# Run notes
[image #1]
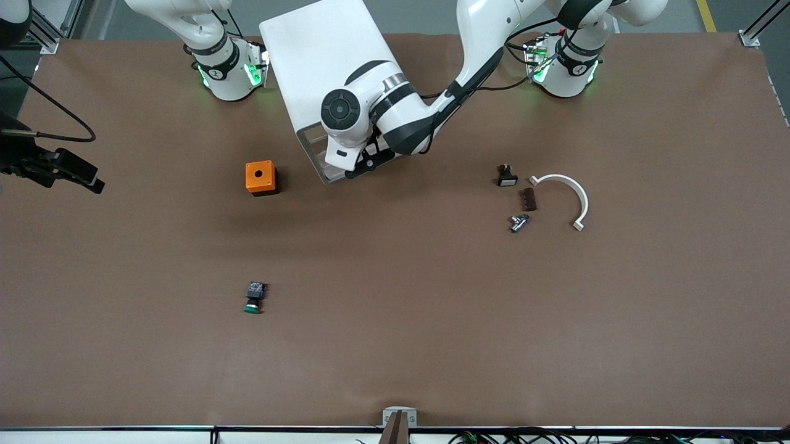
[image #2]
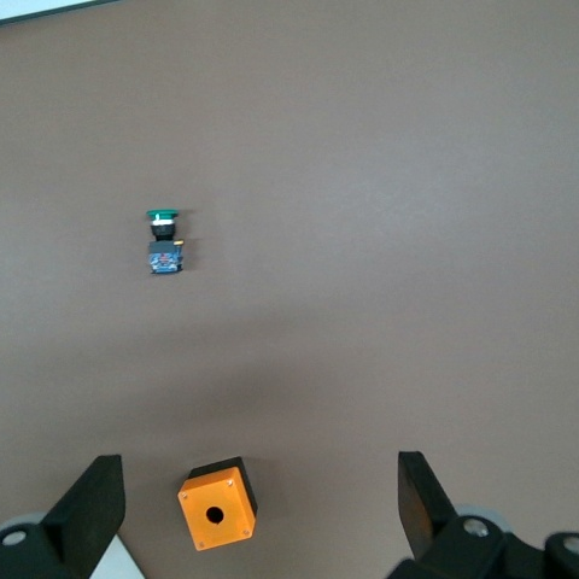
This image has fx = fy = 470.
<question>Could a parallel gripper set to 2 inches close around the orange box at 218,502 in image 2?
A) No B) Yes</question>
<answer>A</answer>
